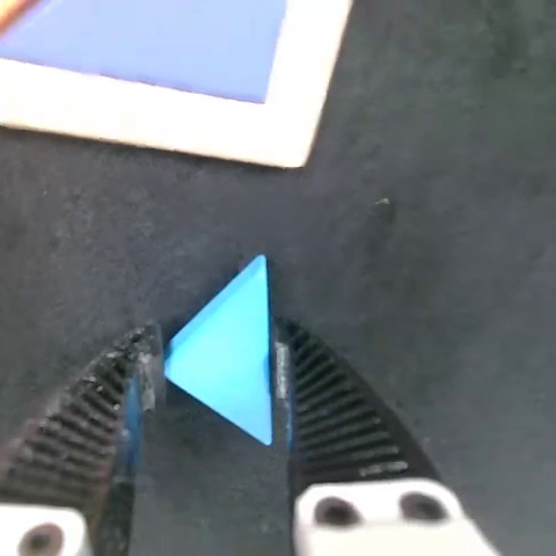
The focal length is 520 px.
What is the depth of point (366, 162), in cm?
11.6
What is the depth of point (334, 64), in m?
0.106
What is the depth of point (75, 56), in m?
0.099
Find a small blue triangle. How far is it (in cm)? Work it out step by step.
Pixel: (218, 356)
Edge pixels: (167, 351), (269, 349)
Apparent size = √((269 − 167)² + (351 − 349)²) = 102 px
Actual size ≈ 2.4 cm
Distance from the camera = focal length × actual size / apparent size = 520 × 2.4 / 102 = 12.2 cm
